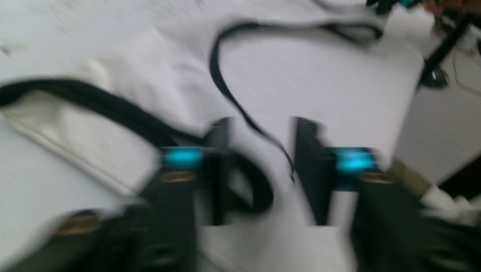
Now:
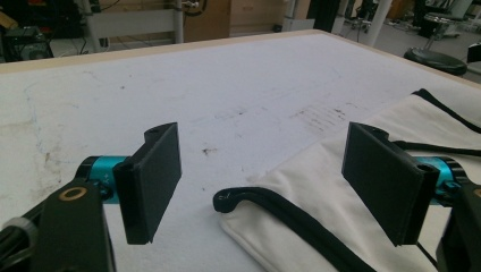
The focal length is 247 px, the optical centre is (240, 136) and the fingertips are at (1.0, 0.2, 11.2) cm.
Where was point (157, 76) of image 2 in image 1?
out of view
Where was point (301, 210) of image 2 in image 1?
[104, 92]
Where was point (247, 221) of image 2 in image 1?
[46, 116]
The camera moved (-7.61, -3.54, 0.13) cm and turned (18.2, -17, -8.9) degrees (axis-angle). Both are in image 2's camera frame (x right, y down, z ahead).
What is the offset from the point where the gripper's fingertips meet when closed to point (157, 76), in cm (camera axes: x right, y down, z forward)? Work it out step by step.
Same point in image 1: out of view, so can't triangulate
Estimated depth ≈ 33.6 cm
Right of the camera = (x - centre x) * depth / focal length = (157 - 240) * 33.6 / 247 = -11.3 cm
Down from the camera = (y - centre y) * depth / focal length = (76 - 136) * 33.6 / 247 = -8.2 cm
From the fingertips = (right, down, depth) - fingertips = (-11.3, -8.2, 33.6) - (1.0, 0.2, 11.2) = (-12.3, -8.4, 22.4) cm
If I closed now, would that point be between the fingertips? no
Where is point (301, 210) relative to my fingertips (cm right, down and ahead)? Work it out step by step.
Same point in image 1: (104, 92)
Lens distortion: small
With the camera's turn undone = (104, 92) rotated by (-18.2, 17, 8.9) degrees = (191, 159)
Shift in x = 191 - 301 = -110 px
Pixels from centre = 191 - 240 = -49 px
Depth = (focal length * move right - pixels from centre * move ahead) / shift = (247 * (-7.61) - (-49) * 0.13) / (-110) = (-1879.67 - (-6.37)) / (-110) = -1873.3 / (-110) = 17.0 cm
Right of the camera = (x - centre x) * depth / focal length = (301 - 240) * 17.0 / 247 = 4.2 cm
Down from the camera = (y - centre y) * depth / focal length = (210 - 136) * 17.0 / 247 = 5.1 cm
From the fingertips = (right, down, depth) - fingertips = (4.2, 5.1, 17.0) - (1.0, 0.2, 11.2) = (3.2, 4.9, 5.8) cm
If I closed now, would that point be between the fingertips? no
